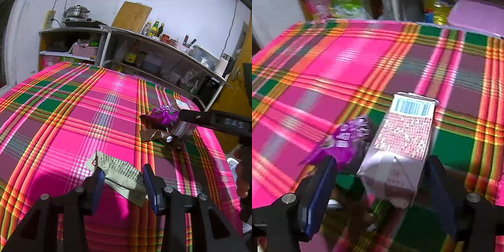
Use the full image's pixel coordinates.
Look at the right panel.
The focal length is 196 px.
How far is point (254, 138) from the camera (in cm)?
21.6
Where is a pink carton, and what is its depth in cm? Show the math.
Location: (404, 141)
Opposite edges: (375, 135), (426, 158)
Apparent size = sqrt((426 - 375)^2 + (158 - 135)^2) = 56 px
Real size ≈ 3.6 cm
Depth = focal length * real size / apparent size = 196 * 3.6 / 56 = 12.6 cm
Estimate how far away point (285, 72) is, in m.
0.30
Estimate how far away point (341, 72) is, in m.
0.27
